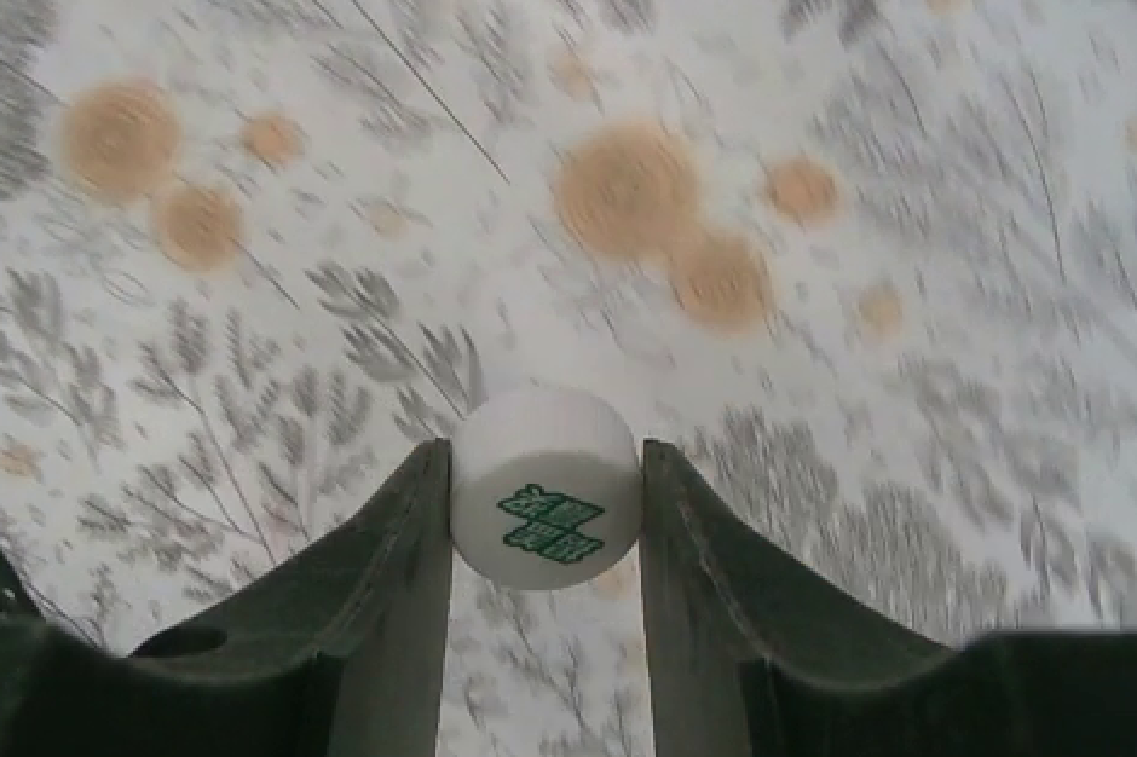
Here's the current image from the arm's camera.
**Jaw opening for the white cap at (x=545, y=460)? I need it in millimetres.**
around 26 mm

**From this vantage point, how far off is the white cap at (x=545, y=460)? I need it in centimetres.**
around 13.1 cm

